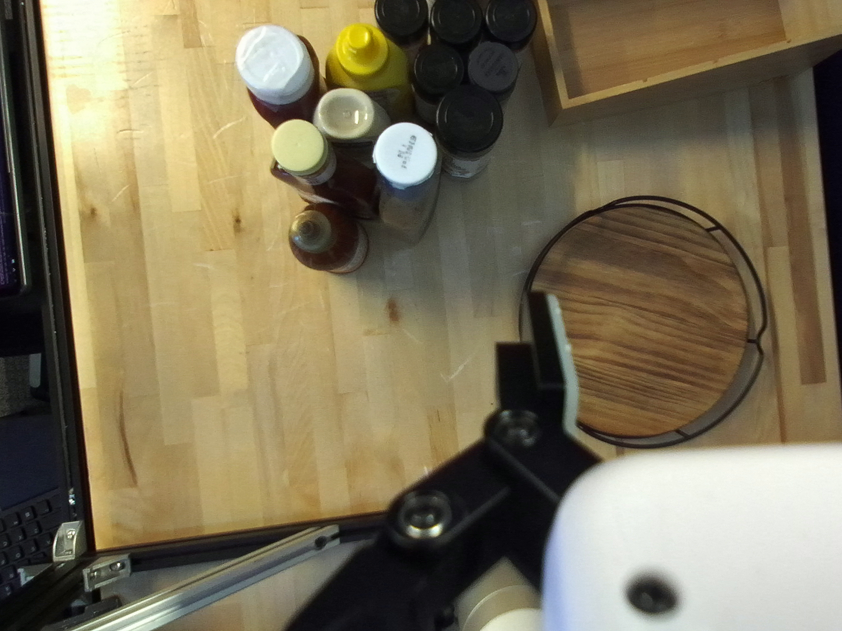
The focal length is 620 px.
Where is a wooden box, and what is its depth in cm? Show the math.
Position in the image: (629, 53)
Edges: (535, 62), (817, 62)
Size in the image = 817 - 535 = 282 px
Real size: about 27.3 cm
Distance = focal length * real size / size in the image = 620 * 27.3 / 282 = 60.0 cm
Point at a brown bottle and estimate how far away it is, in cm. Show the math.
Position in the image: (329, 244)
Edges: (318, 269), (339, 209)
Size in the image = sqrt((339 - 318)^2 + (269 - 209)^2) = 64 px
Real size: about 5.1 cm
Distance = focal length * real size / size in the image = 620 * 5.1 / 64 = 49.4 cm
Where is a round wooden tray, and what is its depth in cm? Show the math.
Position in the image: (637, 270)
Edges: (611, 207), (694, 434)
Size in the image = sqrt((694 - 611)^2 + (434 - 207)^2) = 242 px
Real size: about 24.5 cm
Distance = focal length * real size / size in the image = 620 * 24.5 / 242 = 62.8 cm
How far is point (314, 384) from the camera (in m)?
0.61
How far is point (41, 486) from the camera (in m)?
0.78
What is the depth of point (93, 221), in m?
0.59
